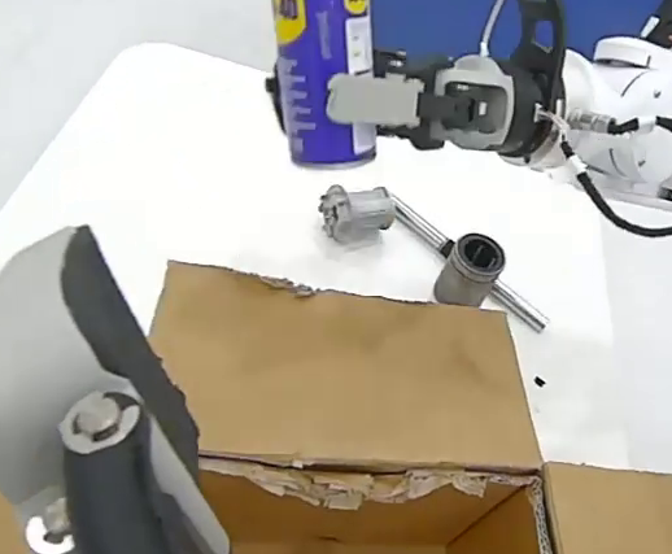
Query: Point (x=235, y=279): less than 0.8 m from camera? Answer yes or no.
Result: yes
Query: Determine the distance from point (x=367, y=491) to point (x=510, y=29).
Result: 0.904 m
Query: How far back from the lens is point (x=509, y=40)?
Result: 1.033 m
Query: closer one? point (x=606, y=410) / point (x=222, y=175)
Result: point (x=606, y=410)
